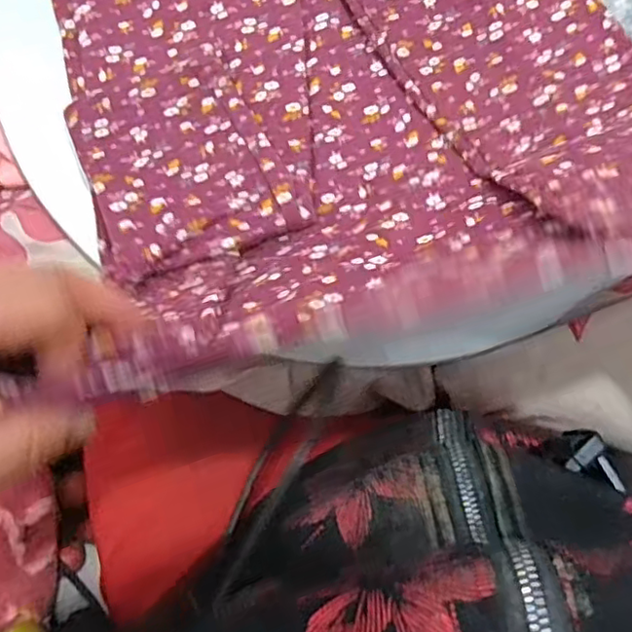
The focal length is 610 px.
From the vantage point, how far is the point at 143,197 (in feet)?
1.14

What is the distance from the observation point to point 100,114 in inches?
14.04

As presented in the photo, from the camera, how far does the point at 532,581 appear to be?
0.18 metres

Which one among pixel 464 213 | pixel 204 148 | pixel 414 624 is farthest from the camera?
pixel 204 148

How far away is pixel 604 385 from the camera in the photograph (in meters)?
0.33

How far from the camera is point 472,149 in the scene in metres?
0.34

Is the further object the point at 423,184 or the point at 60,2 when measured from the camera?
the point at 60,2

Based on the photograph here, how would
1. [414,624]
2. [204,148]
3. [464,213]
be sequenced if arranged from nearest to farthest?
[414,624] → [464,213] → [204,148]

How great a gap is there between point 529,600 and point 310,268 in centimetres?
18.4

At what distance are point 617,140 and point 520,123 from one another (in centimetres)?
5.7

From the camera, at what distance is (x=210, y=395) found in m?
0.37

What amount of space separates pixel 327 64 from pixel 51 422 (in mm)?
269

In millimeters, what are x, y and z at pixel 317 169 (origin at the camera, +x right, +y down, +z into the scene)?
(1, -87, 354)

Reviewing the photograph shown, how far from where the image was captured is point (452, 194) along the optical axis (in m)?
0.33

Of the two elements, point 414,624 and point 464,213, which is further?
point 464,213

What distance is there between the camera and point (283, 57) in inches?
14.36

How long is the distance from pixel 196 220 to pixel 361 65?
14.4 centimetres

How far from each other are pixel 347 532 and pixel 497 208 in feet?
0.57

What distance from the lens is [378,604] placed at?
18.3 centimetres

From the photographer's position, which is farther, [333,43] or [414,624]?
[333,43]

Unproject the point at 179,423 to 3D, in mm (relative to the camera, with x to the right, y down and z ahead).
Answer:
(-80, 61, 366)

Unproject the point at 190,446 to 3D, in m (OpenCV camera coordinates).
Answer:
(-0.074, 0.075, 0.368)

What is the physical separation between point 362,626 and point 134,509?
0.22m
